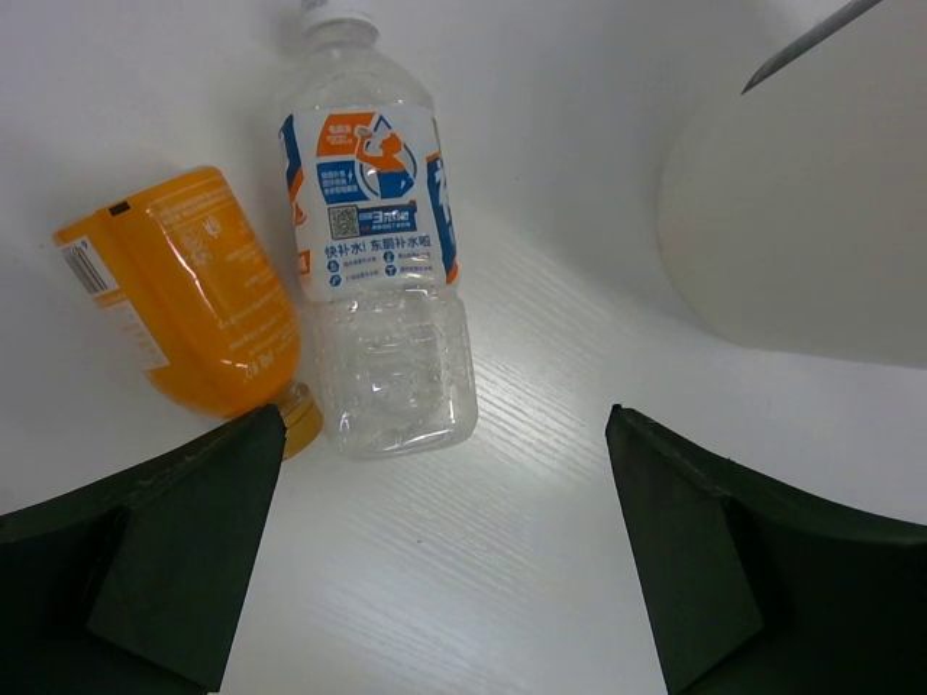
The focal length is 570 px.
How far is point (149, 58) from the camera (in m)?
0.250
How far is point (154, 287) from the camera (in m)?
0.191
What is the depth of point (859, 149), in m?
0.189
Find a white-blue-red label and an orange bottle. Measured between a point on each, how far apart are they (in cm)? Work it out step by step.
White-blue-red label: at (371, 245), depth ≈ 21.4 cm
Orange bottle: at (189, 290), depth ≈ 19.5 cm
Offset in the image plane ≈ 6.3 cm
Depth offset = 21.4 - 19.5 = 1.9 cm
Total distance = √(offset in the image plane² + depth offset²) = √(6.3² + 1.9²) = 6.6 cm
